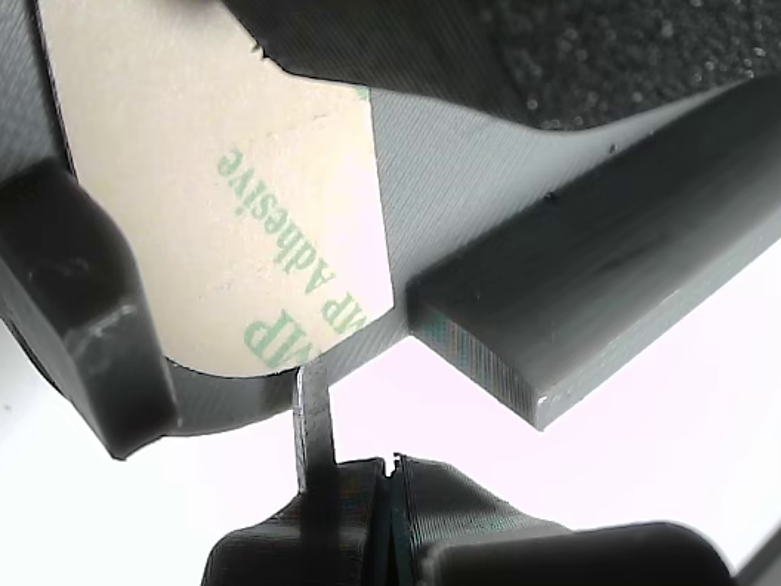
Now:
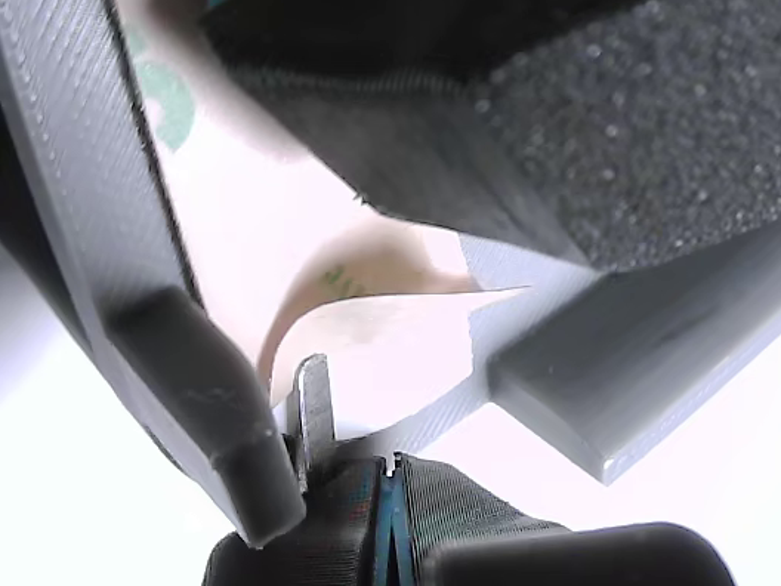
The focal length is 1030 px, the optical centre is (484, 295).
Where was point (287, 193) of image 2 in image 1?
[183, 56]
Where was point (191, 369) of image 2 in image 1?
[54, 239]
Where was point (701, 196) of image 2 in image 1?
[667, 30]
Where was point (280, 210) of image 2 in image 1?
[174, 77]
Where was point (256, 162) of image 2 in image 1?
[150, 15]
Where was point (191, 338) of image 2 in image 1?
[59, 208]
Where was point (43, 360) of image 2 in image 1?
out of view
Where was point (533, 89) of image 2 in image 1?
out of view
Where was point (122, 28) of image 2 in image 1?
out of view
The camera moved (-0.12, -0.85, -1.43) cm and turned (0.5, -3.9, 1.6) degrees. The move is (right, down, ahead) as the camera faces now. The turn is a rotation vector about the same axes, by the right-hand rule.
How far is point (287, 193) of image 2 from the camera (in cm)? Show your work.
Same point in image 1: (183, 56)
Lens distortion: too large to triangulate
Estimated depth ≈ 9.3 cm
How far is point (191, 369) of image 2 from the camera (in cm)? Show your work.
Same point in image 1: (54, 239)
Lens distortion: too large to triangulate
Estimated depth ≈ 8.0 cm
